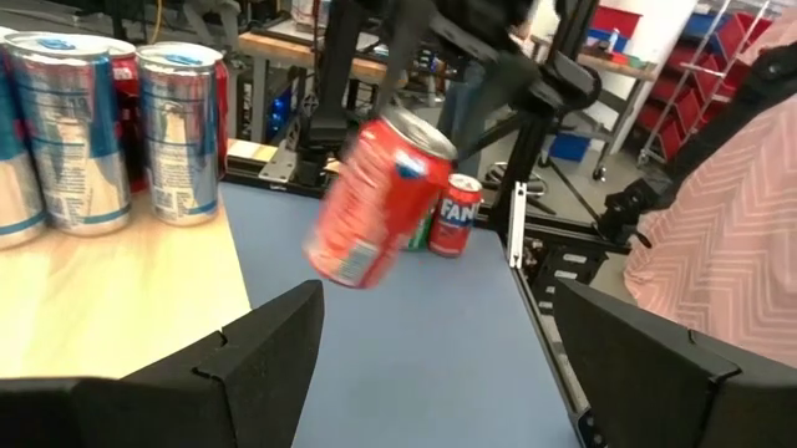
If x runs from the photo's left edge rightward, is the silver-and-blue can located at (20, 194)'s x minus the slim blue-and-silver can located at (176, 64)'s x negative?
yes
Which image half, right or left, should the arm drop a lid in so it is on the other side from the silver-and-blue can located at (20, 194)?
right
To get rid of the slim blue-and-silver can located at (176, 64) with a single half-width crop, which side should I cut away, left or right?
left
